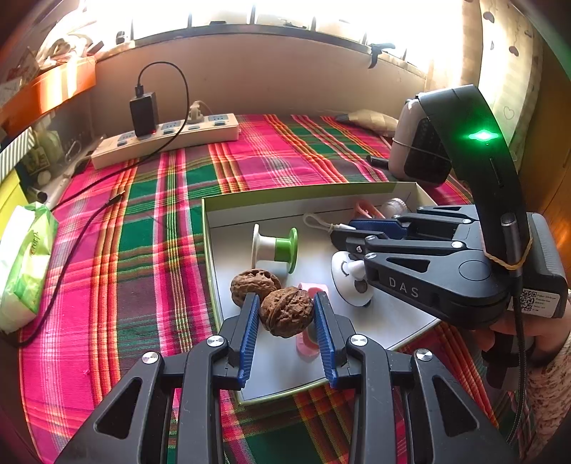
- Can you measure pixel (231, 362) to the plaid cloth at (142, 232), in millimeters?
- They're about 164 millimetres apart.
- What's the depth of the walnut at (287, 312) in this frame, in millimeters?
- That's 104 millimetres.
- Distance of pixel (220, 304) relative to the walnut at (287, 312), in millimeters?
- Close to 58 millimetres.
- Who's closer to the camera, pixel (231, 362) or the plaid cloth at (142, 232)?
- Pixel (231, 362), I think.
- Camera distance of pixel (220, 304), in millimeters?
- I'd estimate 141 millimetres.
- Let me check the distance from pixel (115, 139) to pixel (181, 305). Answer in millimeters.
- ~334 millimetres
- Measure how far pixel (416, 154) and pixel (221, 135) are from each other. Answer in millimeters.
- That's roughly 289 millimetres.
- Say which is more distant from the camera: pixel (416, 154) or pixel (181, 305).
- My answer is pixel (416, 154).
